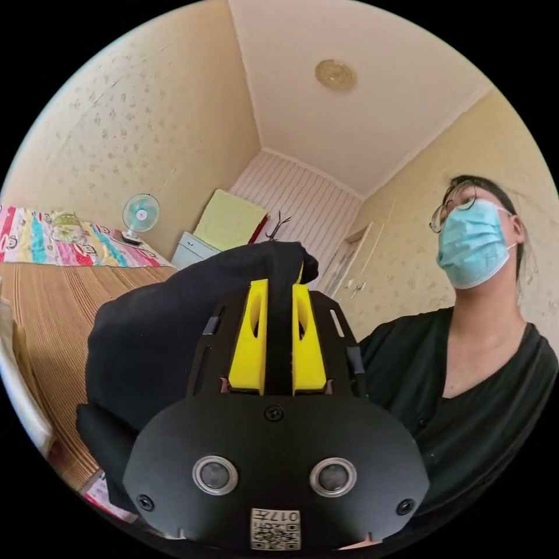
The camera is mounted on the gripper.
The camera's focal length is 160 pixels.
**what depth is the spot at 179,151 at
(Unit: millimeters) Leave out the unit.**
1269

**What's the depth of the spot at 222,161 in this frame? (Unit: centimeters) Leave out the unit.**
194.4

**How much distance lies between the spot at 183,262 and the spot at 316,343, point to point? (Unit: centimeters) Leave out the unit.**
256.2

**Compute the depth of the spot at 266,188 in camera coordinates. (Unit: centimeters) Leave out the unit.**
251.3

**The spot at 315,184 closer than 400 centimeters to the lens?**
Yes

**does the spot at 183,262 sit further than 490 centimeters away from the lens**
No

